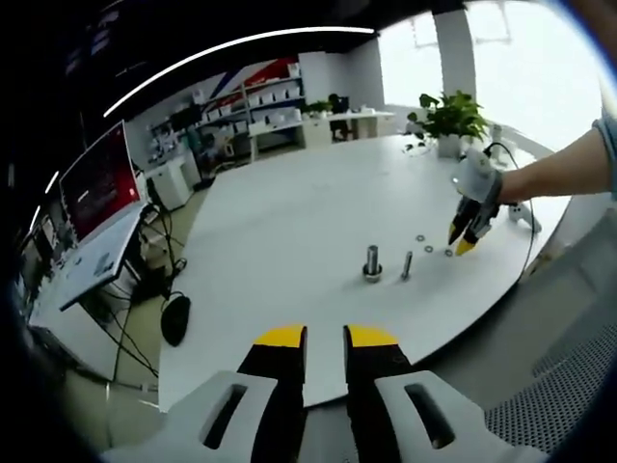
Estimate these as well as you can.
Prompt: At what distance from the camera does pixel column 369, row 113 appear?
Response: approximately 2.97 meters

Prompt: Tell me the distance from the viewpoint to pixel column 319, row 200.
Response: approximately 0.61 meters

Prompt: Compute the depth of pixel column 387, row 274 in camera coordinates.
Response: approximately 0.35 meters

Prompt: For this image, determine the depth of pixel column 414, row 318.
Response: approximately 0.27 meters

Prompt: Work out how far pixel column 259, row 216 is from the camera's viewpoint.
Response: approximately 0.58 meters

